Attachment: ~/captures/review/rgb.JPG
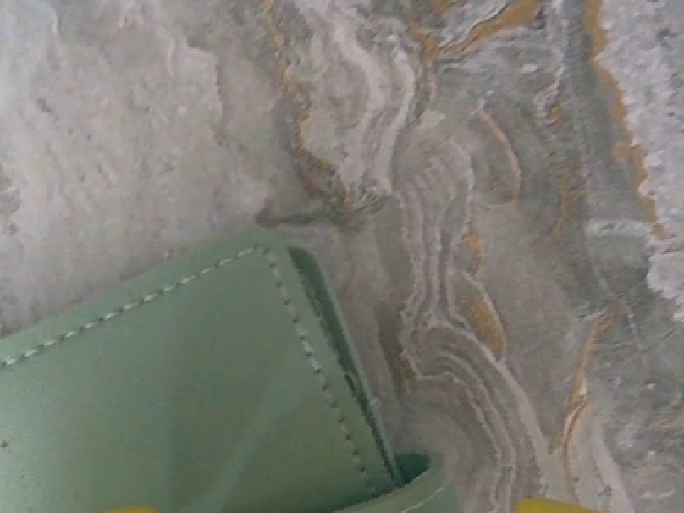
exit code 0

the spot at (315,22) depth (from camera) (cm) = 11.2
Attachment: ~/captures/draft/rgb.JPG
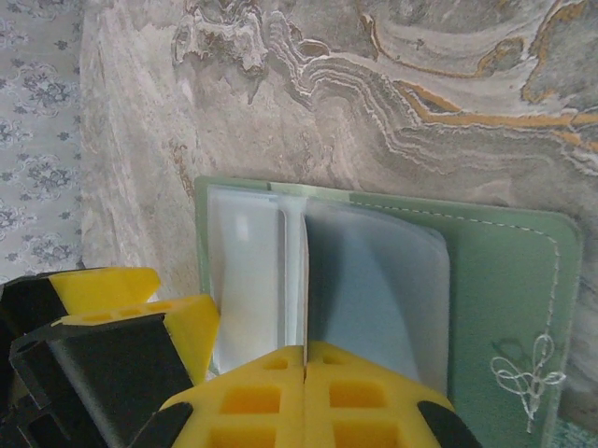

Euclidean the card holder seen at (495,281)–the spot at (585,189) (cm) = 2.7
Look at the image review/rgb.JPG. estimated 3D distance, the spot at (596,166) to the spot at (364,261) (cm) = 4.5
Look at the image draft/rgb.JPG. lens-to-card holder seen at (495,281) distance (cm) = 8.4
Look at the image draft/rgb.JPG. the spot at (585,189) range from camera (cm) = 7.0
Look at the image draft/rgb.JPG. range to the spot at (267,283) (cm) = 15.2
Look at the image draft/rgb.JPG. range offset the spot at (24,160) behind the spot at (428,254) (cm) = 38.8
